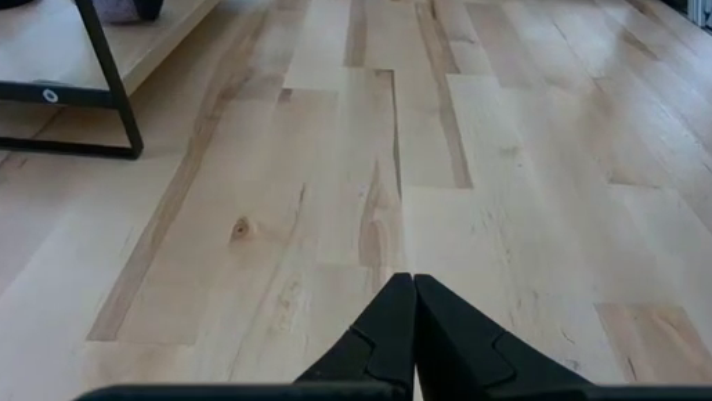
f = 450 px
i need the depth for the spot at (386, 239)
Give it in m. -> 0.231 metres
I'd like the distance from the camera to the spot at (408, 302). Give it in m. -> 0.087 metres
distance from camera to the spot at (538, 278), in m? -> 0.215 metres
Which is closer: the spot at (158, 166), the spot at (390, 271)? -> the spot at (390, 271)
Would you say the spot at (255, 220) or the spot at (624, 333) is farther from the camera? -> the spot at (255, 220)
